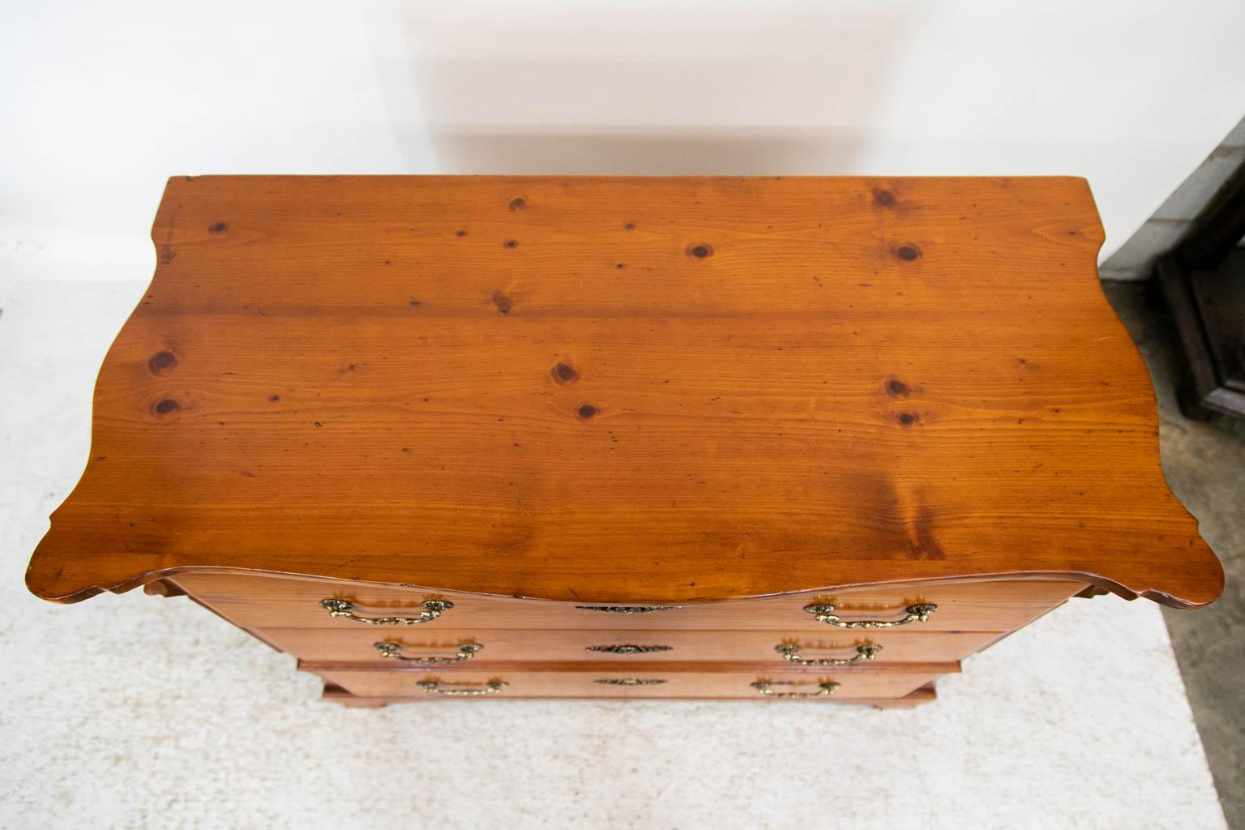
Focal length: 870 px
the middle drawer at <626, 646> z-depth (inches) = 41.0
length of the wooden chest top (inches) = 41.6
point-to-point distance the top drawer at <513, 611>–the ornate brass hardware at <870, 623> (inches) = 15.1
